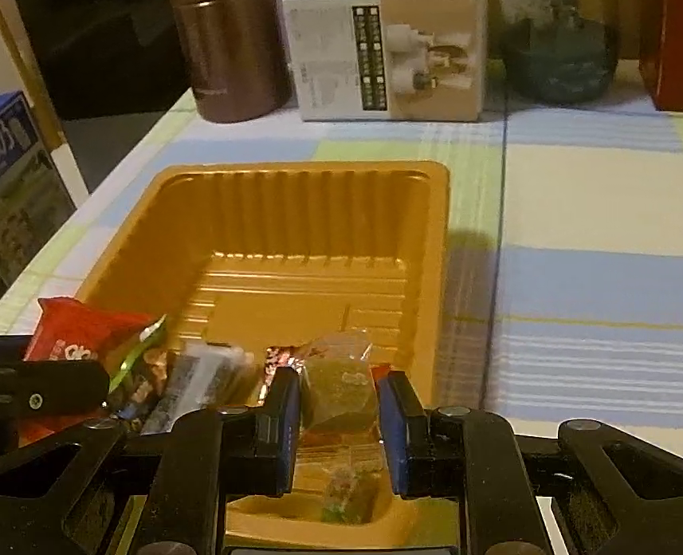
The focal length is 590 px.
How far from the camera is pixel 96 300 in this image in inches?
13.16

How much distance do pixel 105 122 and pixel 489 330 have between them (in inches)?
32.45

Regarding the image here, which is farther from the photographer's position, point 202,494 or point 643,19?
point 643,19

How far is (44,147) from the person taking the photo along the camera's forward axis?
915 millimetres

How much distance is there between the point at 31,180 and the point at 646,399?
93.5 centimetres

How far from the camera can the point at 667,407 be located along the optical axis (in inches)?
11.34

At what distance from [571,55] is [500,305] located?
282 mm

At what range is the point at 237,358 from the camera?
1.119ft

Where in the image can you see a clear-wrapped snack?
(338, 392)

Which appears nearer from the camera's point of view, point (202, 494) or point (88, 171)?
point (202, 494)

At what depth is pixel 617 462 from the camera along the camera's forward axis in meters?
0.08

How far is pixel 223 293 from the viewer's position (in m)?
0.42

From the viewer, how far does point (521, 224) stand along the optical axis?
42.8 cm

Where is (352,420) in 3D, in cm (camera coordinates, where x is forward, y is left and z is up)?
(12.9, -0.2, -3.2)

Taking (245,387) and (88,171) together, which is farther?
(88,171)

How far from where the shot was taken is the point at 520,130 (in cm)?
53.0

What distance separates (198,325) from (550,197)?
0.930 ft

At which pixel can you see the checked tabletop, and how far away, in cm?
(621, 201), 42.9 cm

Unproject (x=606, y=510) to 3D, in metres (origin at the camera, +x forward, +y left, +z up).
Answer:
(0.066, -0.033, -0.030)
